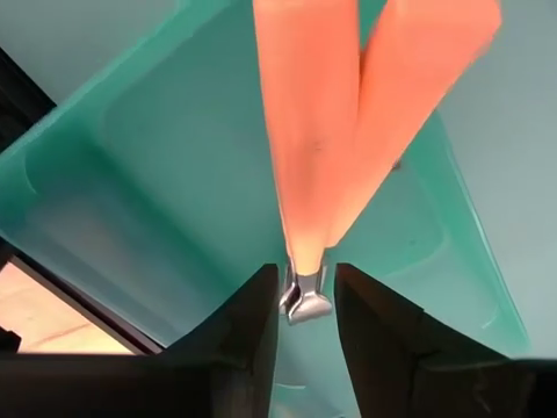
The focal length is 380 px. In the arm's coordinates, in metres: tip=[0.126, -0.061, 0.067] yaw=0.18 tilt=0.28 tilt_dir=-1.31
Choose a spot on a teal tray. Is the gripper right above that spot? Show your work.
Teal tray: pixel (125, 193)
Going straight down, the gripper lands at: (288, 154)
Error right in the image ≈ -0.077 m
Error up in the image ≈ -0.016 m
Image right, in the arm's axes = (cos(yaw), sin(yaw)) = (cos(0.18), sin(0.18)) = (0.984, 0.179)
Image up, in the arm's axes = (-sin(yaw), cos(yaw)) = (-0.179, 0.984)
Move = error right × image right + error up × image up = -0.077 × (0.984, 0.179) + (-0.016) × (-0.179, 0.984) = (-0.073, -0.030) m
Target = tip + move = (0.126, -0.061) + (-0.073, -0.030) = (0.053, -0.091) m
Distance to move = √((-0.073)² + (-0.030)²) = 0.079 m
Lined up (within 0.02 m)? 0.079 ≥ 0.02, so no
